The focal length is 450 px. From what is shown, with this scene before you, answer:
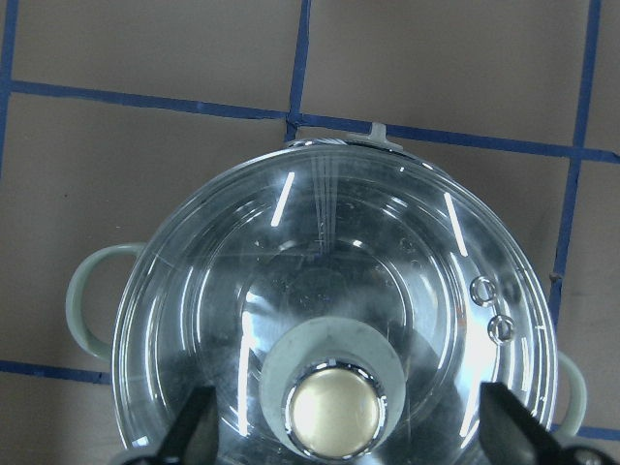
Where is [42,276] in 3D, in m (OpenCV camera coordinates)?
(-0.234, 0.040, 0.382)

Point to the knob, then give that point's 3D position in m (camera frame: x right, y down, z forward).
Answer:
[334, 412], at (0.008, 0.076, 0.187)

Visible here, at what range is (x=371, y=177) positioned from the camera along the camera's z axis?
25.1cm

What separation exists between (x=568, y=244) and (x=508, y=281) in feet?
0.562

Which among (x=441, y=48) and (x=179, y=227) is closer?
(x=179, y=227)

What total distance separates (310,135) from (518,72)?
0.599 ft

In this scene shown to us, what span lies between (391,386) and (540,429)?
10.3 centimetres

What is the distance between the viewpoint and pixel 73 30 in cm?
37.2

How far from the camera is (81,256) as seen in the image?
0.381 m

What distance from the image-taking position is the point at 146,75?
37.4 centimetres

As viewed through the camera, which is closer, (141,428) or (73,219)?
(141,428)

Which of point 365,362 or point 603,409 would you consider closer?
point 365,362

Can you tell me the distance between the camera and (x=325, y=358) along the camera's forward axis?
192 millimetres

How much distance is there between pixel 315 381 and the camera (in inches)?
7.37

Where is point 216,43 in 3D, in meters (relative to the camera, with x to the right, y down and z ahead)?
(-0.083, -0.155, 0.373)

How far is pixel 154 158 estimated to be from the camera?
1.236ft

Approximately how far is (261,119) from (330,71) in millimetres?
71

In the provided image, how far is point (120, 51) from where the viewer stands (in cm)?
37.3
